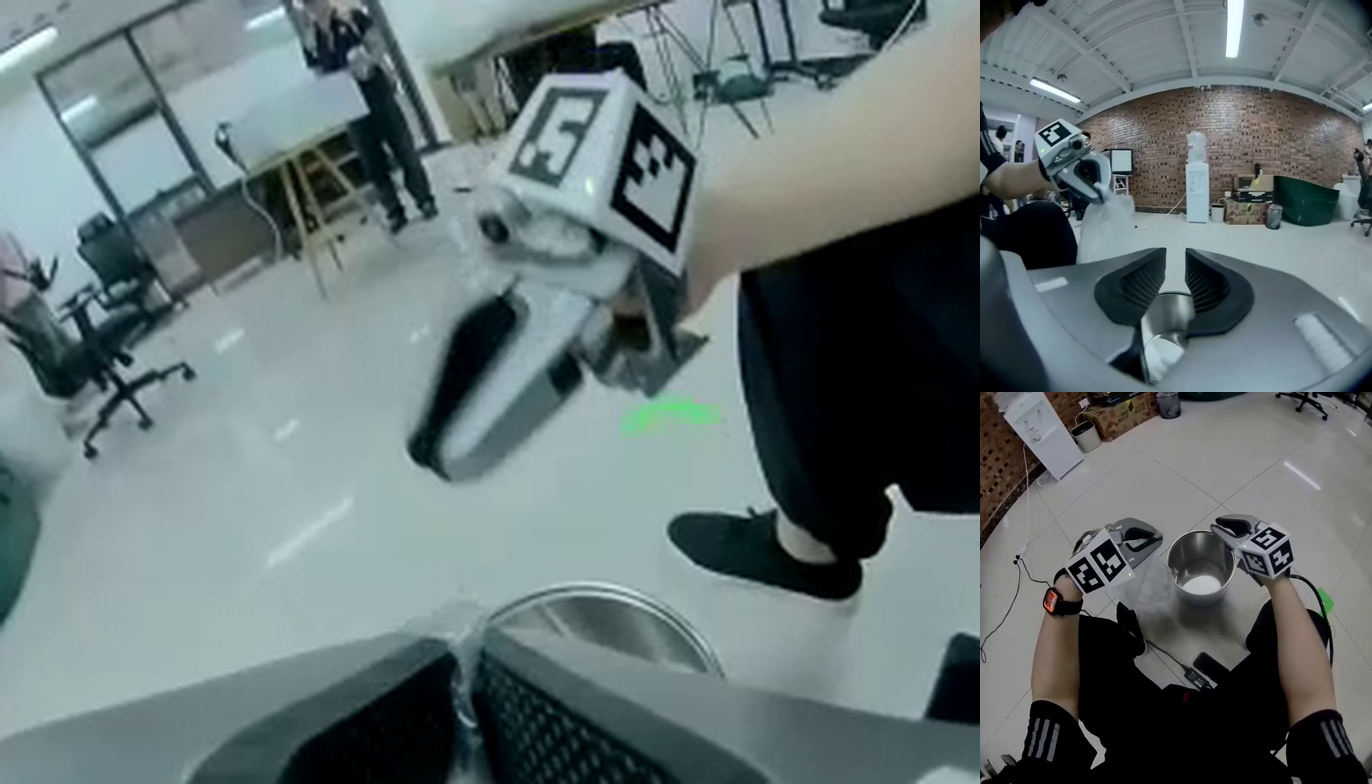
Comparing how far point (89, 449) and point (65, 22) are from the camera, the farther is point (65, 22).
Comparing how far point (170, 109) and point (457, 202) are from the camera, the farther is point (170, 109).
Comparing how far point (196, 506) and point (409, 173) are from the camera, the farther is point (409, 173).
